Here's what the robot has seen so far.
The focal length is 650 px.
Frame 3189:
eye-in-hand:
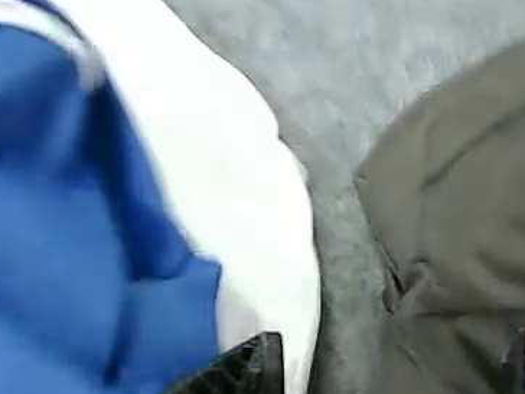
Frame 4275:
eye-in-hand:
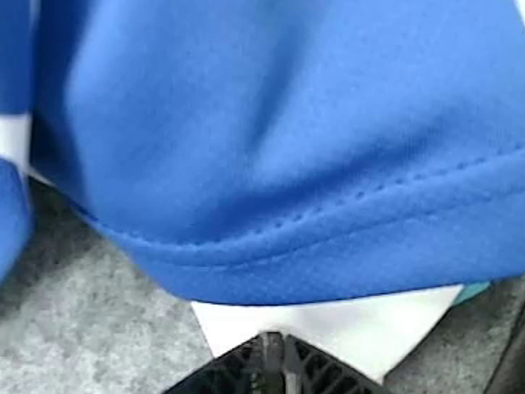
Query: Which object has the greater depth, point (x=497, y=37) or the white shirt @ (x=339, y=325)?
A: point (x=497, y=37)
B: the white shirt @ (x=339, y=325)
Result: B
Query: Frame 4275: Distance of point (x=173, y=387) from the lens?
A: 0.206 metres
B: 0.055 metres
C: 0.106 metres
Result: C
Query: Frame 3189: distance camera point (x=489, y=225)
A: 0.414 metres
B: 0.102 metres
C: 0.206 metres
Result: C
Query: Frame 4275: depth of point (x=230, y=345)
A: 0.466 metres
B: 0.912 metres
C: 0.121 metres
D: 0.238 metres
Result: C
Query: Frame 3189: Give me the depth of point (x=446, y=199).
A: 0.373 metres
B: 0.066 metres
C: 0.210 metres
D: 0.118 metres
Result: C
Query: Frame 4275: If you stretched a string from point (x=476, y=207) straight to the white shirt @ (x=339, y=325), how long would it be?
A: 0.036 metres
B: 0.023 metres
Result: A
